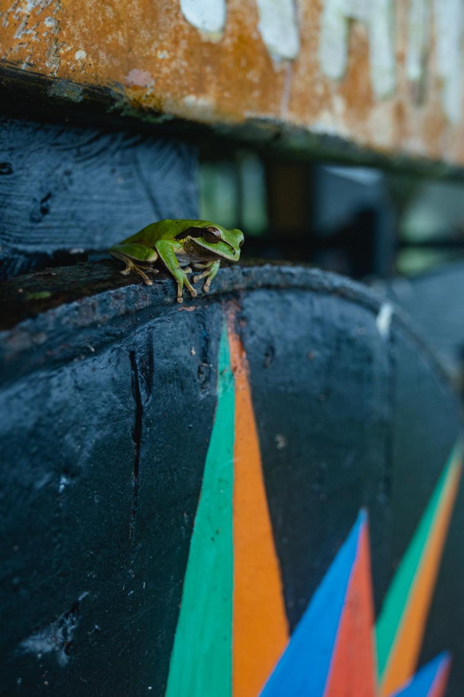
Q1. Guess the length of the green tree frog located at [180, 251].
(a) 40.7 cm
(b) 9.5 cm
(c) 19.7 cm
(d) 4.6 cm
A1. d

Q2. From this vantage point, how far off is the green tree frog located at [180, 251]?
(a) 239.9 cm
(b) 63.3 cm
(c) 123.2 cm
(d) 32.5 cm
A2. d

